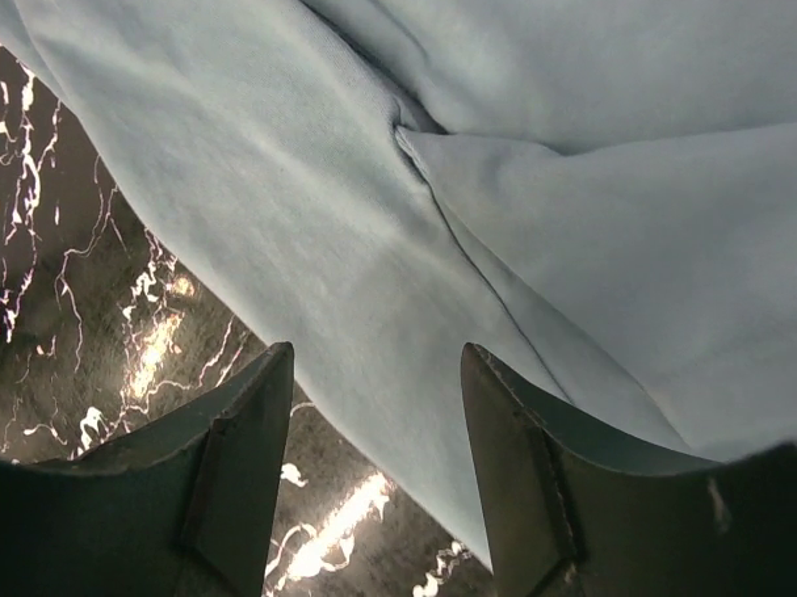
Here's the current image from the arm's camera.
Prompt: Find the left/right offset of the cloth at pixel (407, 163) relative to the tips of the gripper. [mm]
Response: 11 mm to the right

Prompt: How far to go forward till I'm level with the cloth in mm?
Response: 61 mm

